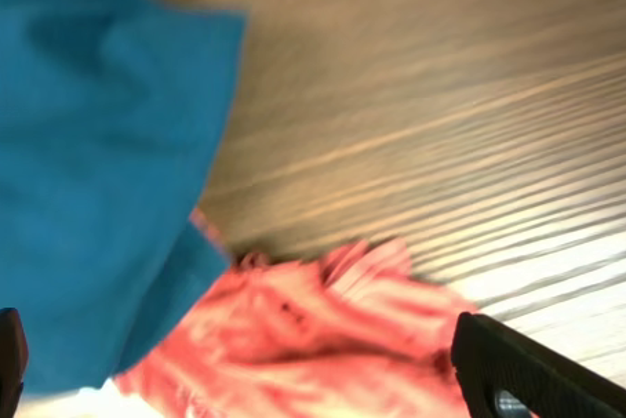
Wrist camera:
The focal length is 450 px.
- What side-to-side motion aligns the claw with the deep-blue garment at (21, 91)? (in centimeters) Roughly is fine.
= left 14
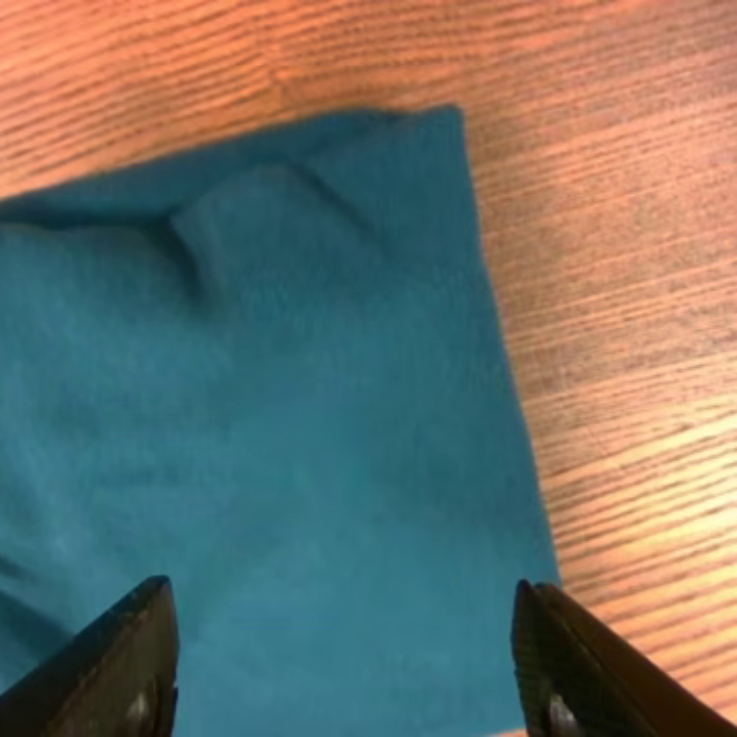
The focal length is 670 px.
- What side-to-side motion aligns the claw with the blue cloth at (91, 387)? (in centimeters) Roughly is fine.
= left 7
